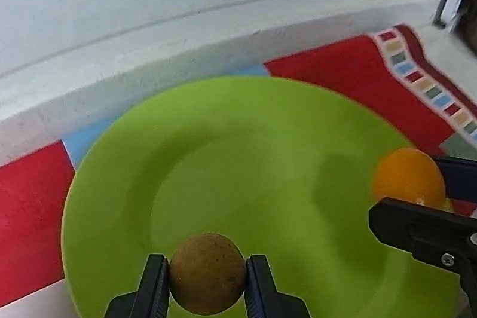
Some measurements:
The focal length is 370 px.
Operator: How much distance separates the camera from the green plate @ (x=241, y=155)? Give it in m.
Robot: 0.222
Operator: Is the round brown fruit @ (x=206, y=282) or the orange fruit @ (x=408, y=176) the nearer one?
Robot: round brown fruit
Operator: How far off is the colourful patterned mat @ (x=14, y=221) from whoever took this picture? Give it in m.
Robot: 0.188
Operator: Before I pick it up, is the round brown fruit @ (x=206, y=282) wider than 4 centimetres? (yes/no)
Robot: No.
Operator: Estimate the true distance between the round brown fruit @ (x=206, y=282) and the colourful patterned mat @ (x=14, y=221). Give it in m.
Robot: 0.137
